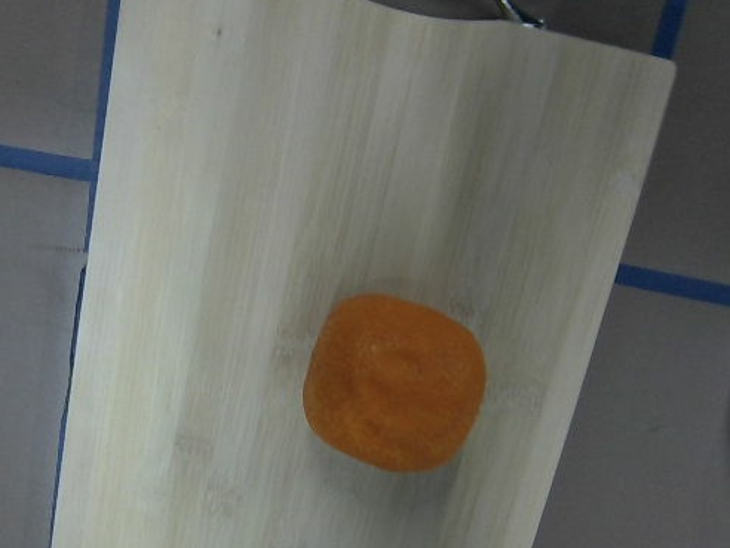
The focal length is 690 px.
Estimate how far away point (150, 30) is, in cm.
29.3
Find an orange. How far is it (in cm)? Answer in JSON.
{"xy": [395, 380], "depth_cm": 26.2}
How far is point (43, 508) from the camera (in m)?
0.359
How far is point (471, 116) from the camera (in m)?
0.303
